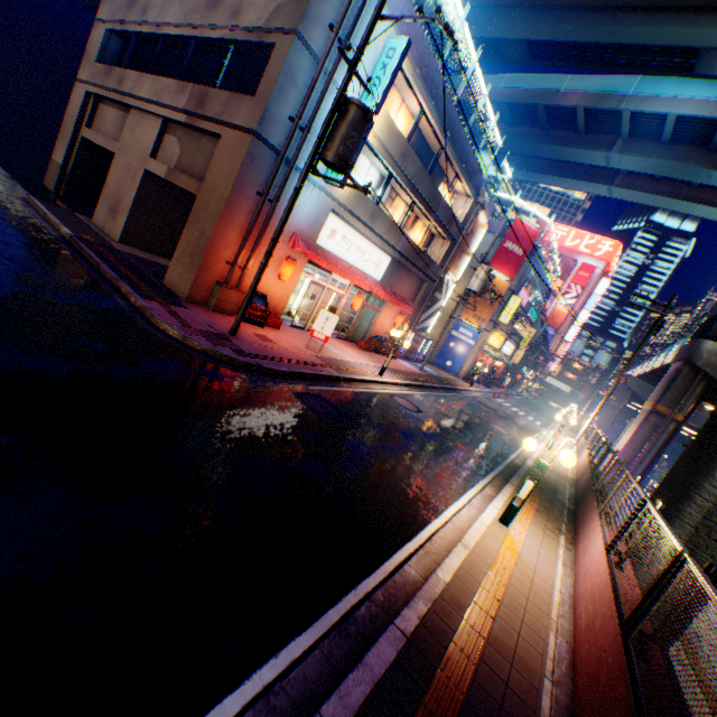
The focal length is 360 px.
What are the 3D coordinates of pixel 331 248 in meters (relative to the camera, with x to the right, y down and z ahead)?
(-1.24, -4.99, 16.20)

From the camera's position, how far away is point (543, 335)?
61.7m

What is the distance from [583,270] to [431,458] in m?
75.2

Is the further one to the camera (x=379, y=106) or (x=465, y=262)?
(x=465, y=262)

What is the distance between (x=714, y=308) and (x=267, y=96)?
86.9 feet

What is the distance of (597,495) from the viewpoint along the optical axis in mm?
9438

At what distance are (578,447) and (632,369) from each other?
41.4 metres

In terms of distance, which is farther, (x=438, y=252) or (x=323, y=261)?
(x=438, y=252)

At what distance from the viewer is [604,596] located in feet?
16.9

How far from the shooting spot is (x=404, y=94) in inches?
621

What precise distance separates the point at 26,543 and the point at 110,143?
19977mm

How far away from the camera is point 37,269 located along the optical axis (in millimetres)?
8992

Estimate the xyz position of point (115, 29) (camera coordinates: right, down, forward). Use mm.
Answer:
(-11565, -15678, 17094)

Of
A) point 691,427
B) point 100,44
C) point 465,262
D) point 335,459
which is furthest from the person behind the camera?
point 691,427

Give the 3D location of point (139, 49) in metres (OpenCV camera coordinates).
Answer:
(-10.42, -14.69, 17.06)

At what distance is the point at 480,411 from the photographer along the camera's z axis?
22141mm

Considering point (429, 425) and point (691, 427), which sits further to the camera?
point (691, 427)

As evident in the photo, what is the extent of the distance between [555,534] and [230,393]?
8530mm

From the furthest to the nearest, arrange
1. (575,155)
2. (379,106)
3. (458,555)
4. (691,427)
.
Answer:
(691,427) > (575,155) > (379,106) > (458,555)

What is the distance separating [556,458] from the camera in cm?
1869

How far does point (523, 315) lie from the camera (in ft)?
126

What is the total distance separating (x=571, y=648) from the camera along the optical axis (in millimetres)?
5102

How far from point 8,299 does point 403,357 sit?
2207 cm
